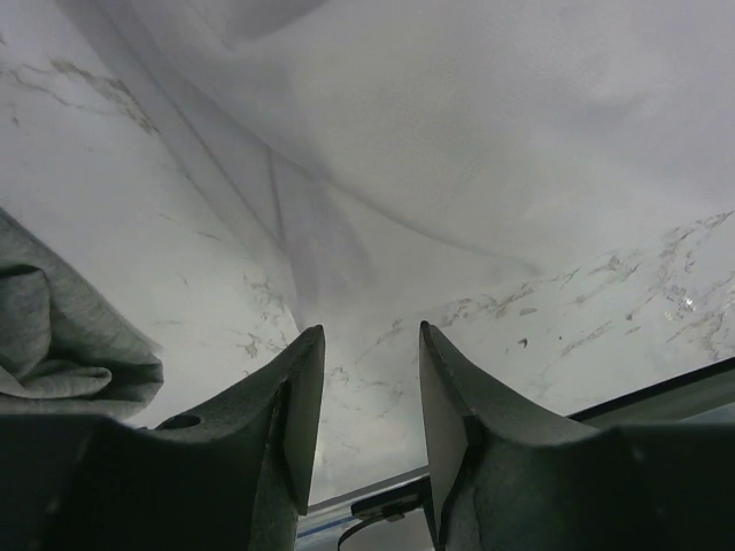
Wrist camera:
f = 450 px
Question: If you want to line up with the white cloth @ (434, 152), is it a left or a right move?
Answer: Right

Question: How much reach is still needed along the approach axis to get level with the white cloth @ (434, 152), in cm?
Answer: 3.5 cm

